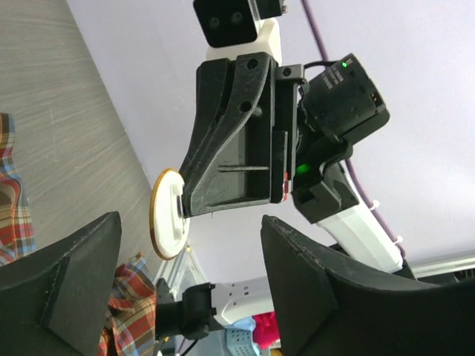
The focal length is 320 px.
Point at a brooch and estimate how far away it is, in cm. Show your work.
Position in the image: (168, 215)
Edge pixels: (169, 168), (169, 259)
Apparent span = 259 − 168 = 91 px
True span ≈ 4.3 cm
Distance = focal length × true span / apparent span = 320 × 4.3 / 91 = 15.1 cm
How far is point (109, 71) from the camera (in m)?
0.764
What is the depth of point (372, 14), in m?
0.634
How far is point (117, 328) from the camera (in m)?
0.393
